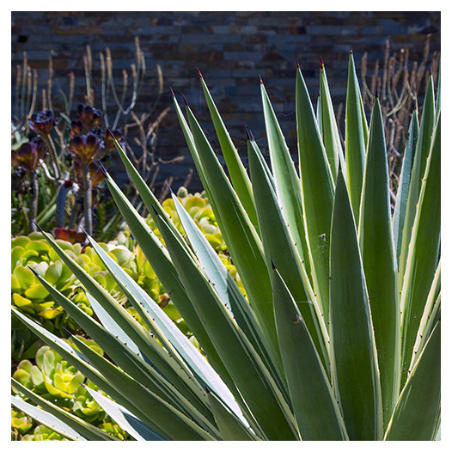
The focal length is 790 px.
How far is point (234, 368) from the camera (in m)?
1.378
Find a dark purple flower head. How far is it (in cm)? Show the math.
Position in the image: (29, 155)
Edges: (12, 164), (45, 146)
Size in pixels = √((45 - 12)² + (164 - 146)²) = 38 px
Real size ≈ 12.9 cm
Distance = focal length · real size / size in pixels = 790 · 12.9 / 38 = 268.2 cm
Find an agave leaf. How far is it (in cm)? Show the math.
Position in the image: (381, 261)
Edges: (374, 101), (387, 424)
Size in pixels = √((387 - 374)² + (424 - 101)²) = 323 px
Real size ≈ 56.1 cm
Distance = focal length · real size / size in pixels = 790 · 56.1 / 323 = 137.2 cm
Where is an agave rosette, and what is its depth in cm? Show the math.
Position in the image: (295, 290)
Edges: (64, 431), (439, 184)
Size in pixels = √((439 - 64)² + (431 - 184)²) = 449 px
Real size ≈ 80.5 cm
Distance = focal length · real size / size in pixels = 790 · 80.5 / 449 = 141.6 cm
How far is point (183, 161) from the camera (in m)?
3.239
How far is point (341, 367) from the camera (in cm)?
131.7
